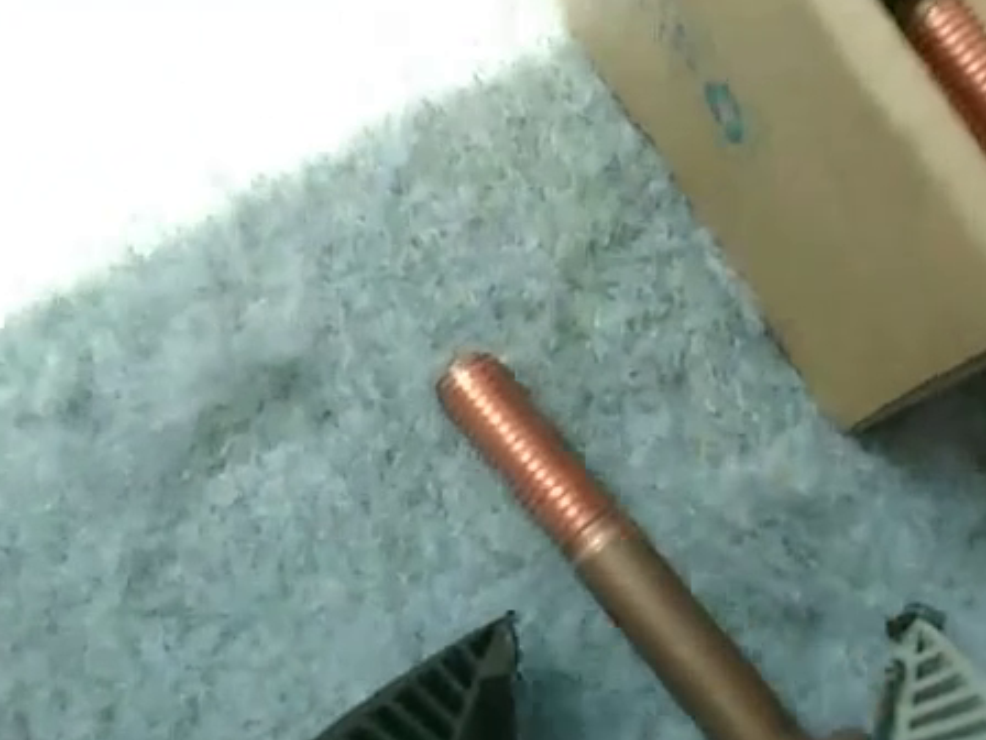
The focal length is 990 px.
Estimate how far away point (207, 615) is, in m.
0.127
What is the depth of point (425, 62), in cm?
14.2
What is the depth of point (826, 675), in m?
0.128
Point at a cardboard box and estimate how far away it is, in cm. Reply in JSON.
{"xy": [899, 271], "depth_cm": 9.8}
